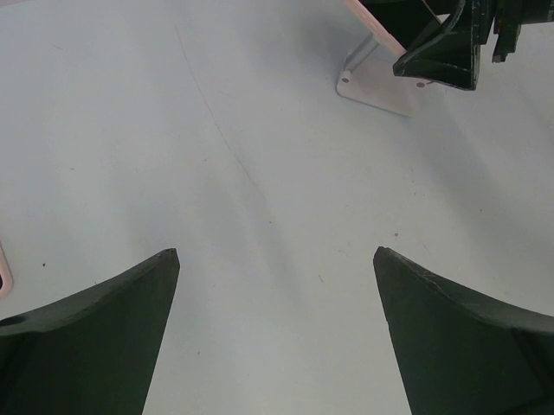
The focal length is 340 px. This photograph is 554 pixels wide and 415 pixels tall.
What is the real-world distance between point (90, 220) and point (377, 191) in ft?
1.095

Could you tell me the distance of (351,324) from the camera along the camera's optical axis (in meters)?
0.374

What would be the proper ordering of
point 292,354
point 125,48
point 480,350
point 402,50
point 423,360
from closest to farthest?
point 480,350 < point 423,360 < point 402,50 < point 292,354 < point 125,48

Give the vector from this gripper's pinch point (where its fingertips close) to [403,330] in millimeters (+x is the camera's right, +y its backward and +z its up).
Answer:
(44, 35, -23)

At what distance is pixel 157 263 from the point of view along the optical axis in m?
0.125

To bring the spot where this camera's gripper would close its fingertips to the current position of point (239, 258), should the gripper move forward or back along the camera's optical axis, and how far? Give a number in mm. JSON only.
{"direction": "forward", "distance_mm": 230}

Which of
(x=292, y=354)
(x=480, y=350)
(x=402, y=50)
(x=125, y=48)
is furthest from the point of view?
(x=125, y=48)

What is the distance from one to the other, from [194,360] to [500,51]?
408 mm

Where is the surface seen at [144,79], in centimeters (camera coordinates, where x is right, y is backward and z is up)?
(-16.9, -42.0, 16.4)

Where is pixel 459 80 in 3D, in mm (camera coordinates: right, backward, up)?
(168, -314, 121)

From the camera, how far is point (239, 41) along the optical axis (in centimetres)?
44.4

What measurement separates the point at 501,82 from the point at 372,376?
0.424 metres

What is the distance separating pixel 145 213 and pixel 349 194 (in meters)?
0.237

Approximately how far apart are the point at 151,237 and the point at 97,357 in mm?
307

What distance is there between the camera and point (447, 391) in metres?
0.086

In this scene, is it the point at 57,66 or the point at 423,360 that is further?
the point at 57,66

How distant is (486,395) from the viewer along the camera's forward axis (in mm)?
70

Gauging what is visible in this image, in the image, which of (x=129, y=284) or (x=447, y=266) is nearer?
(x=129, y=284)

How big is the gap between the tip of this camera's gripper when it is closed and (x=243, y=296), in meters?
0.237

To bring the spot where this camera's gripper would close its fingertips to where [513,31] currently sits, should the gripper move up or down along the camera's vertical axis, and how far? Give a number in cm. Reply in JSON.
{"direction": "up", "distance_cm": 16.0}

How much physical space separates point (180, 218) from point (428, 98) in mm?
355

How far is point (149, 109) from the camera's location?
0.411m

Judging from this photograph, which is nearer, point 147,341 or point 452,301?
point 452,301

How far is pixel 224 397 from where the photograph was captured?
0.346m

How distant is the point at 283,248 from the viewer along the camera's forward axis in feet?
1.267

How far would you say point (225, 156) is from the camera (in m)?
0.405

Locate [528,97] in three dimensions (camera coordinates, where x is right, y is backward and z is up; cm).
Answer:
(34.2, -46.1, 15.6)
